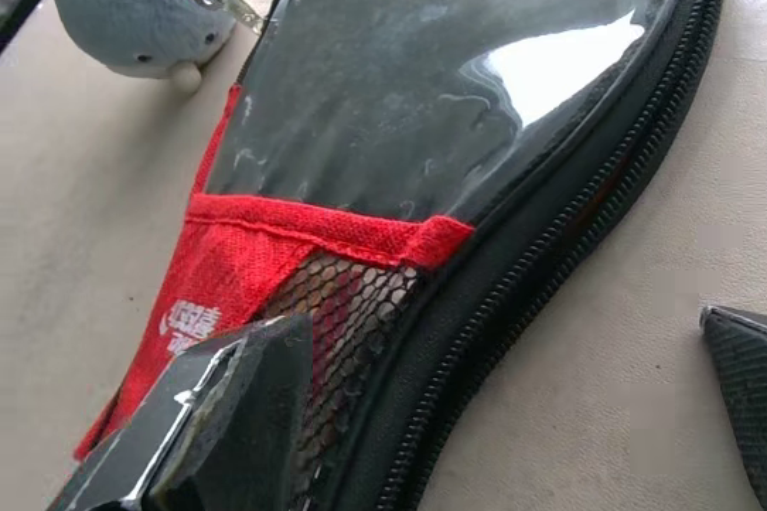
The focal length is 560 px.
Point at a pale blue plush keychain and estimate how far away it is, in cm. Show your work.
Location: (139, 3)
Edges: (58, 12), (256, 12)
Apparent size = 256 - 58 = 198 px
Physical size: about 8.1 cm
Distance = focal length * physical size / apparent size = 560 * 8.1 / 198 = 22.9 cm
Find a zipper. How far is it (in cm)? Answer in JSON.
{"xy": [562, 234], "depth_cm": 10.4}
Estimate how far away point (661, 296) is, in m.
0.106
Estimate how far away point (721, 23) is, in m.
0.123
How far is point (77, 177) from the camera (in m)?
0.269
